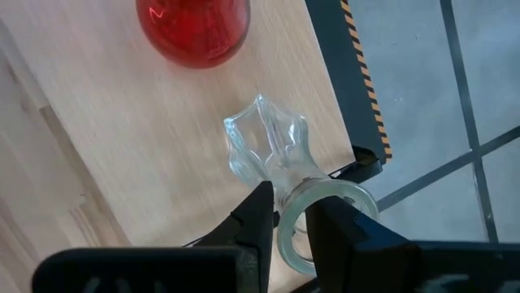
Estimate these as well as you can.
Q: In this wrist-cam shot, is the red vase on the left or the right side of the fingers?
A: left
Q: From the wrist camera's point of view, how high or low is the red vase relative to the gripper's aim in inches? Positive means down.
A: -2.6
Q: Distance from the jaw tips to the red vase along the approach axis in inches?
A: 2.3
